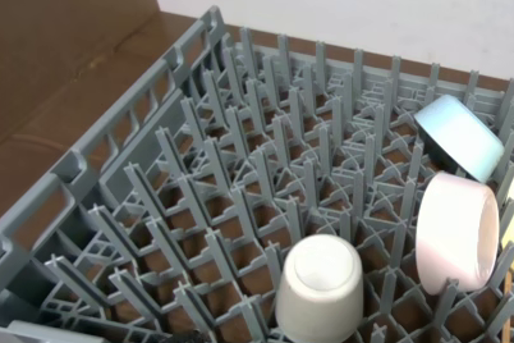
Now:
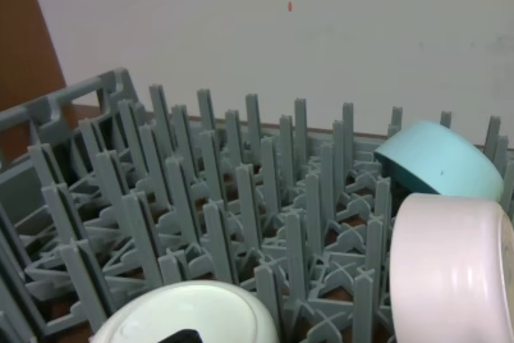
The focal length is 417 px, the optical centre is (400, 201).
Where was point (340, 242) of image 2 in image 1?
[385, 174]
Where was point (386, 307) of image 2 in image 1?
[412, 228]
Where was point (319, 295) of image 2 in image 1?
[370, 213]
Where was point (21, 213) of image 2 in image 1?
[169, 135]
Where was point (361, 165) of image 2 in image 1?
[403, 101]
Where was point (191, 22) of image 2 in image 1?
out of view
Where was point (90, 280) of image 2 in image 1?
[245, 206]
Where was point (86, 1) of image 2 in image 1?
out of view
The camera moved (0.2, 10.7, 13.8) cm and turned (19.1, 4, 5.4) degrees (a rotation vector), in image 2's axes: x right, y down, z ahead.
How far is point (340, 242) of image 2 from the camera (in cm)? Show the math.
Same point in image 1: (385, 174)
Lens distortion: small
Corrected for the turn = (385, 174) rotated by (-19.1, -4, -5.4) degrees = (359, 319)
Disparity in y = 319 - 242 = 77 px
Pixels from centre = 319 - 201 = 118 px
Depth = (focal length * move down - pixels from centre * move ahead) / disparity = (417 * 10.7 - 118 * 13.8) / 77 = (4461.9 - 1628.4) / 77 = 2833.5 / 77 = 36.8 cm
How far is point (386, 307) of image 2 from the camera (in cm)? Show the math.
Same point in image 1: (412, 228)
Lens distortion: small
Corrected for the turn = (412, 228) rotated by (-19.1, -4, -5.4) degrees = (392, 376)
Disparity in y = 376 - 307 = 69 px
Pixels from centre = 376 - 201 = 175 px
Depth = (focal length * move down - pixels from centre * move ahead) / disparity = (417 * 10.7 - 175 * 13.8) / 69 = (4461.9 - 2415) / 69 = 2046.9 / 69 = 29.7 cm
